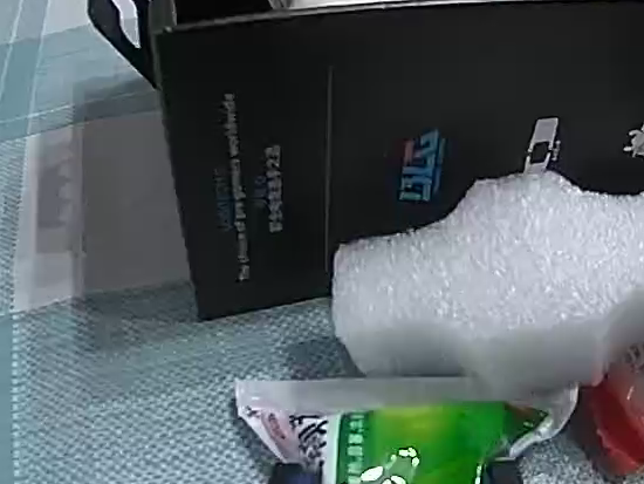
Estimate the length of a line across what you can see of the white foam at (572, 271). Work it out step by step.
Real size ≈ 4.0 cm
Edge pixels: (563, 177), (584, 382)
Size in the image = √((584 − 563)² + (382 − 177)²) = 206 px
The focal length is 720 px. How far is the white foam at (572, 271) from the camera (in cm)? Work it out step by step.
Distance = focal length × real size ÷ size in the image = 720 × 4.0 ÷ 206 = 14.0 cm
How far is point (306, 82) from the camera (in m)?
0.125
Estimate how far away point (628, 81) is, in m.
0.150
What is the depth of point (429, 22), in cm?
12.4
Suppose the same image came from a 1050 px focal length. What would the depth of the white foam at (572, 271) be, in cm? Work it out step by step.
Distance = focal length × real size ÷ size in the image = 1050 × 4.0 ÷ 206 = 20.4 cm
